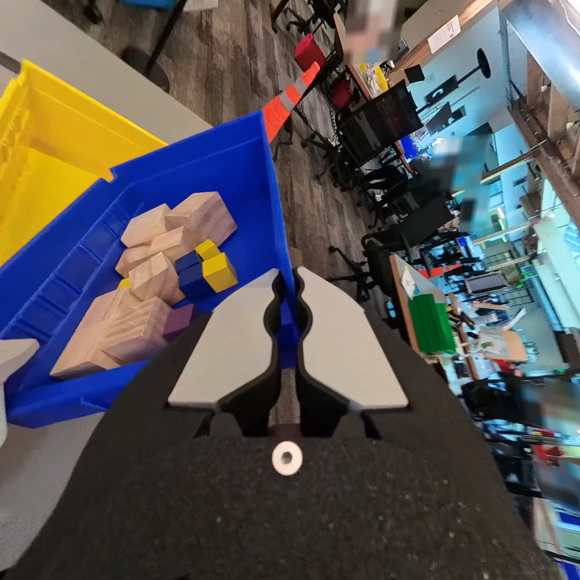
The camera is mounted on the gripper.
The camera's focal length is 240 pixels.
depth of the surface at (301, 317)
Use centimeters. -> 10.3 cm.
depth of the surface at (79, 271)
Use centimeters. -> 22.8 cm.
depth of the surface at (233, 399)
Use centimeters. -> 6.4 cm.
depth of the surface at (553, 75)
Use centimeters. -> 312.0 cm.
